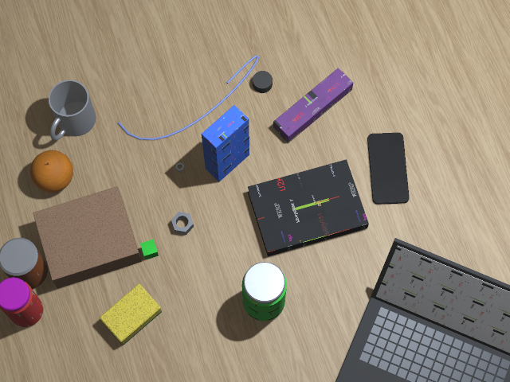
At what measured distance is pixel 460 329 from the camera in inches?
80.14

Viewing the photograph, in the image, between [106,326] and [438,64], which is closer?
[106,326]

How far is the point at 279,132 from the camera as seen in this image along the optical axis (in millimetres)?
2194

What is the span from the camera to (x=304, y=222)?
6.916 ft

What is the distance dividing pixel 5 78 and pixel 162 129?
351mm

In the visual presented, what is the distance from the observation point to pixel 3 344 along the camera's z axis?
2.056 meters

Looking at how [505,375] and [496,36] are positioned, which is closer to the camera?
[505,375]

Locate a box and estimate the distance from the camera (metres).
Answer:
[86, 237], 2.063 metres

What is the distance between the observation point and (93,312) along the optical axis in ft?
6.817

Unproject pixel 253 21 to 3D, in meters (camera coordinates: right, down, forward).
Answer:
(-0.004, -0.362, 2.293)

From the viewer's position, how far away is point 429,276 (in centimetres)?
195.8

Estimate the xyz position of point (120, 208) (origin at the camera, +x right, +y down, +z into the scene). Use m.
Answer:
(-0.260, 0.035, 2.083)

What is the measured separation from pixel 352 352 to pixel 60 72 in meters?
0.839

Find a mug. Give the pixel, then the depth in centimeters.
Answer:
[68,104], 222.2 centimeters

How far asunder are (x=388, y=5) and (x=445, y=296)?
67.9 centimetres

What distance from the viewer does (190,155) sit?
218.8cm

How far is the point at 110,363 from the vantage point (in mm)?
2044

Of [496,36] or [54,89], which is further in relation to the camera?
[496,36]

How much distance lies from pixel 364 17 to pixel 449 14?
182mm
